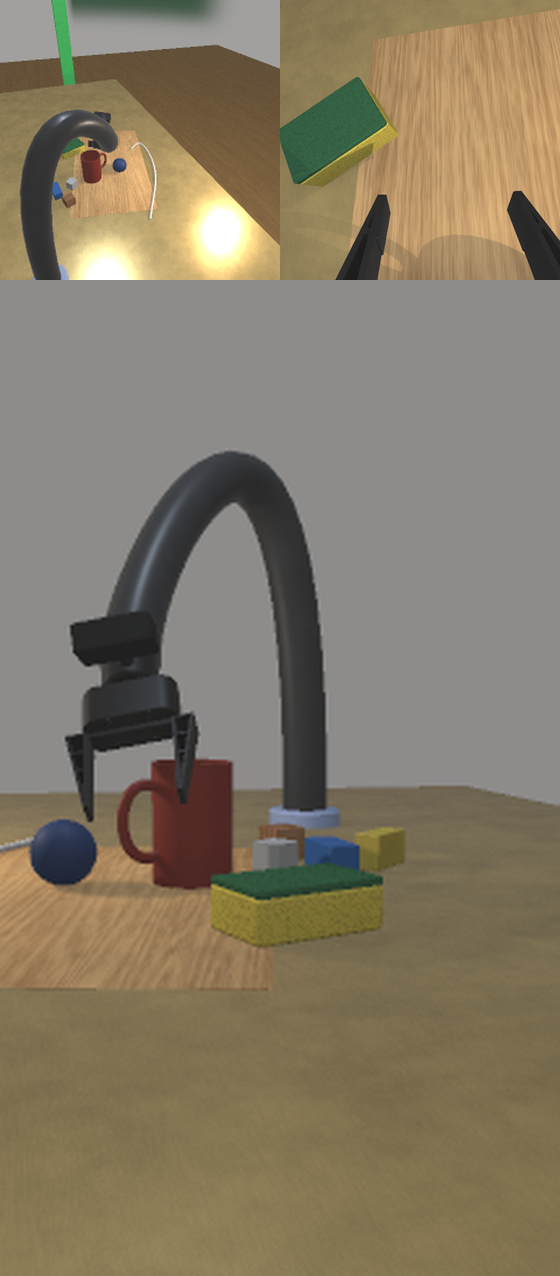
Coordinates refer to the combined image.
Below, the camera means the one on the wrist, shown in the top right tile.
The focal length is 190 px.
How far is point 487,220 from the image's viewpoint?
0.556ft

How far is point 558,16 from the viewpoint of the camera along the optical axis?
8.41 inches

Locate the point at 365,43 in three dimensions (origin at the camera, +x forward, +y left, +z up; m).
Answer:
(0.276, 0.074, 0.135)

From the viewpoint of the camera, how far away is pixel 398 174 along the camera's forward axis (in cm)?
20.5

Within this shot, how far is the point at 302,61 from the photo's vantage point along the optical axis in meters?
0.30

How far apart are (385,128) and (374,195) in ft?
0.23

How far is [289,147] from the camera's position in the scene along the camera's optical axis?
0.20 m

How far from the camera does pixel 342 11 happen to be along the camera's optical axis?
31.0 cm

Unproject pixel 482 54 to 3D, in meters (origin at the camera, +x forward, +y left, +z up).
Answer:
(0.223, -0.073, 0.100)

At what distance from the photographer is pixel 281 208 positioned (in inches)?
8.97

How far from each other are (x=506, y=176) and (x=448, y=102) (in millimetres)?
98

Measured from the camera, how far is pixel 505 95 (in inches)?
7.91

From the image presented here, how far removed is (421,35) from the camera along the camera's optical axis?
25.5 cm

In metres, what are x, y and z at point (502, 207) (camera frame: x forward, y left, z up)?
(0.170, -0.075, -0.061)

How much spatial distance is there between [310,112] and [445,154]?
148mm
